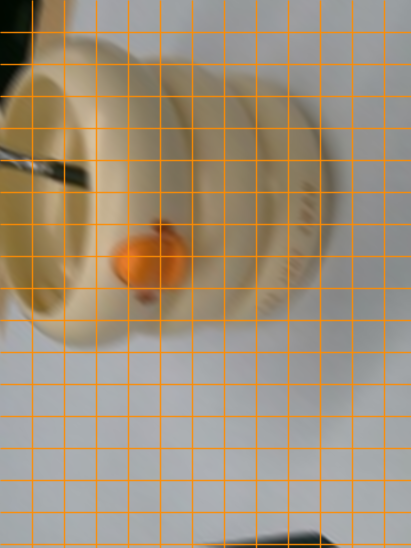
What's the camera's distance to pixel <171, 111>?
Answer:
Roughly 171mm from the viewpoint.
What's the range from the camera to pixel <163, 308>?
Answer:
Its depth is about 191mm.
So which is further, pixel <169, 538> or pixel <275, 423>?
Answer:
Looks like pixel <169, 538>.
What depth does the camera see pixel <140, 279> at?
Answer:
Estimated at 162mm.
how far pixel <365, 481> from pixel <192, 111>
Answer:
Around 148mm.
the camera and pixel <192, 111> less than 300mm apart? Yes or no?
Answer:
yes
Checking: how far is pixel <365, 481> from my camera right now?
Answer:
It's 212mm away.
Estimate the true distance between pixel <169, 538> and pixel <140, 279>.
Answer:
roughly 211mm
